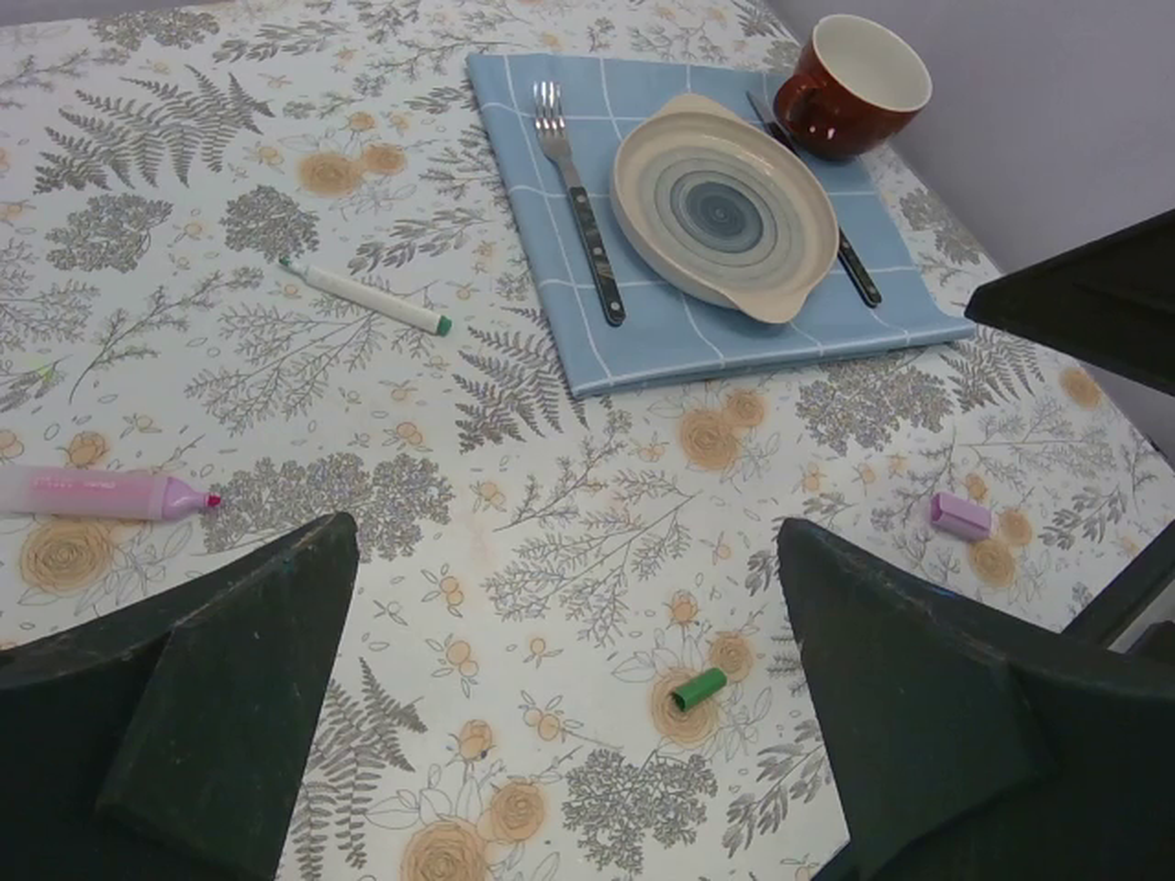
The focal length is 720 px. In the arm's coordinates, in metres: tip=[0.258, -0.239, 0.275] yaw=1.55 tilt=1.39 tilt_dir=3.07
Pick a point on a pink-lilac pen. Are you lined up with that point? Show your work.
Pink-lilac pen: pixel (30, 490)
Where the gripper would land if lowered vertically: (426, 715)
Gap right in the picture: about -0.200 m
Gap up in the picture: about 0.090 m
Picture right, in the arm's axes = (cos(yaw), sin(yaw)) = (cos(1.55), sin(1.55)) = (0.021, 1.000)
Picture up, in the arm's axes = (-sin(yaw), cos(yaw)) = (-1.000, 0.021)
Move = gap right * picture right + gap up * picture up = -0.200 * (0.021, 1.000) + 0.090 * (-1.000, 0.021) = (-0.094, -0.198) m
New position = tip + move = (0.258, -0.239) + (-0.094, -0.198) = (0.164, -0.437) m
Length of the move = sqrt((-0.094)^2 + (-0.198)^2) = 0.219 m
Lined up (within 0.02 m)? 0.219 >= 0.02, so no
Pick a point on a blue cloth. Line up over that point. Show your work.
Blue cloth: pixel (674, 338)
Where the gripper would land if lowered vertically: (426, 715)
Gap right in the picture: about 0.142 m
Gap up in the picture: about 0.251 m
Picture right, in the arm's axes = (cos(yaw), sin(yaw)) = (cos(1.55), sin(1.55)) = (0.021, 1.000)
Picture up, in the arm's axes = (-sin(yaw), cos(yaw)) = (-1.000, 0.021)
Move = gap right * picture right + gap up * picture up = 0.142 * (0.021, 1.000) + 0.251 * (-1.000, 0.021) = (-0.248, 0.147) m
New position = tip + move = (0.258, -0.239) + (-0.248, 0.147) = (0.010, -0.092) m
Length of the move = sqrt((-0.248)^2 + 0.147^2) = 0.288 m
Lined up to begin with (within 0.02 m)? 0.288 >= 0.02, so no
